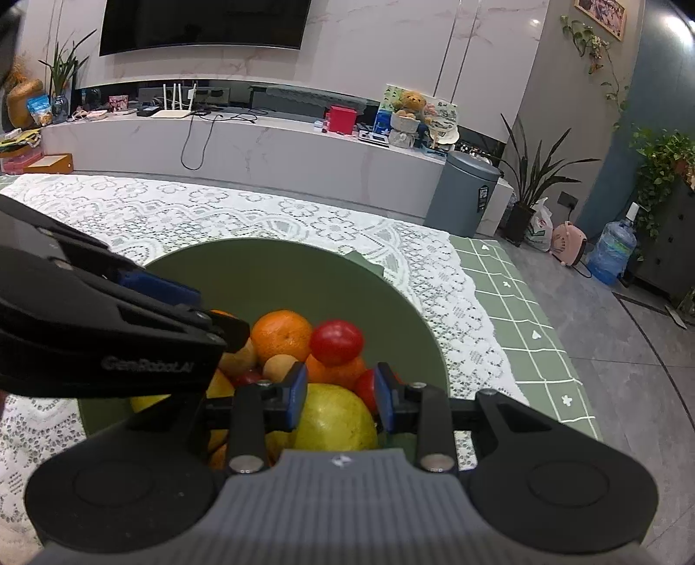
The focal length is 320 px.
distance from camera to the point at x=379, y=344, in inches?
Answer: Approximately 8.5 in.
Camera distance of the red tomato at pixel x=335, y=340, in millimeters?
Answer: Looks like 179 mm.
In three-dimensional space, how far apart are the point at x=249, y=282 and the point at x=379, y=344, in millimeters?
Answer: That's roughly 103 mm.
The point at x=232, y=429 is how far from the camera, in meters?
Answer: Approximately 0.069 m.
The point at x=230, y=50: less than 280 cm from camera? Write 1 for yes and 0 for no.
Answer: 1
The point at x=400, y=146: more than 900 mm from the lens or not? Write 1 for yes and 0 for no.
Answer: 1
